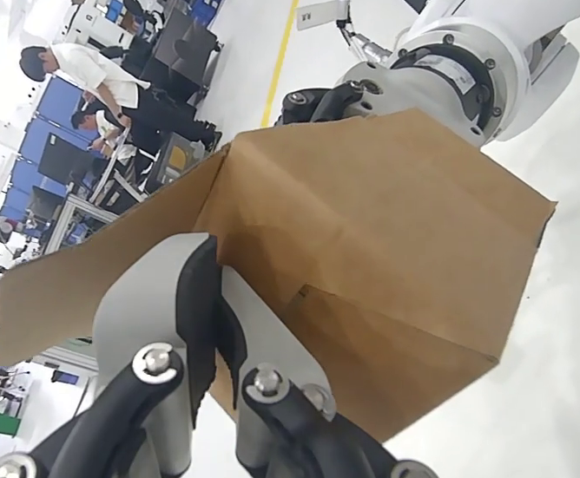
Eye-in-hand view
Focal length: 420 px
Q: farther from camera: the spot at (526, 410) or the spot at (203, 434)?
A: spot at (203, 434)
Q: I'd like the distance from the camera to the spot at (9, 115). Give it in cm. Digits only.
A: 655
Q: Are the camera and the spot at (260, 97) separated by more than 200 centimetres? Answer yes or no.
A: Yes
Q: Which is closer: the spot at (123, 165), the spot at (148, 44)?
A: spot at (123, 165)
